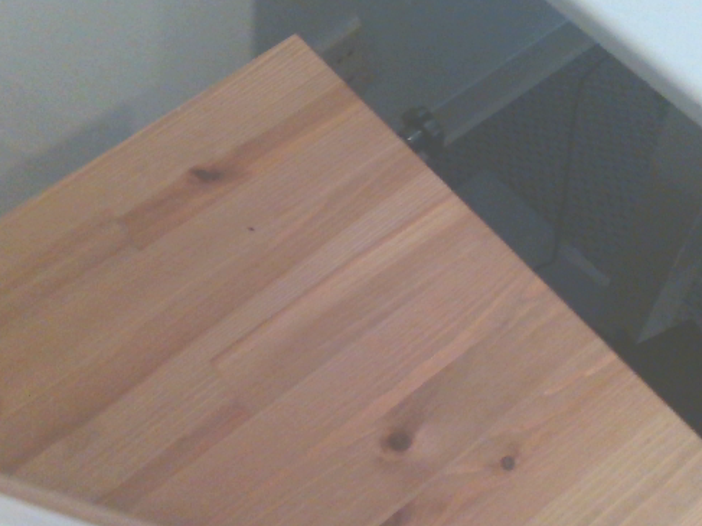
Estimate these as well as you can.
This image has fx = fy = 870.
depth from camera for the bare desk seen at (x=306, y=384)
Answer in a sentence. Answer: From the viewpoint of this photo, the bare desk seen at (x=306, y=384) is 50.8 cm away.
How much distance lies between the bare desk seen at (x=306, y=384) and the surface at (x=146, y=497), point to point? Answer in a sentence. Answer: distance from the bare desk seen at (x=306, y=384) to the surface at (x=146, y=497) is roughly 10.8 cm
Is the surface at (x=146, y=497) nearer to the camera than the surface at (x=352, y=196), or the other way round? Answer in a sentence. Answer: Looking at the surface at (x=352, y=196) and the surface at (x=146, y=497), the camera sits closer to the surface at (x=146, y=497).
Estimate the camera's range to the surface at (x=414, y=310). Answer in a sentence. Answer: The picture puts the surface at (x=414, y=310) at a depth of 52.4 cm.
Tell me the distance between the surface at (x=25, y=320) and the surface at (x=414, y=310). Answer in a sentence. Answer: The direct distance between the surface at (x=25, y=320) and the surface at (x=414, y=310) works out to 24.2 cm.
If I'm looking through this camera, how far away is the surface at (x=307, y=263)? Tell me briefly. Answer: The depth of the surface at (x=307, y=263) is 54.8 cm.
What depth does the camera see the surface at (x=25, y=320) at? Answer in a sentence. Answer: Measured from the camera, the surface at (x=25, y=320) is 54.9 cm away.
